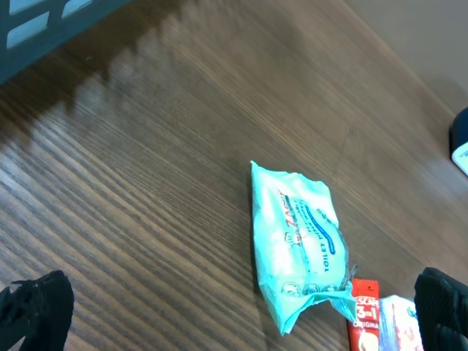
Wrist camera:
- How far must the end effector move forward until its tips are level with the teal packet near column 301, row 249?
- 3.8 inches ahead.
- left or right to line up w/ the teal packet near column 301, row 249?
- The teal packet near column 301, row 249? right.
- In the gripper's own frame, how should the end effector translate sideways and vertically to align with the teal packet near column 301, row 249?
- It's 1.3 inches to the right and 2.5 inches down in the gripper's frame.
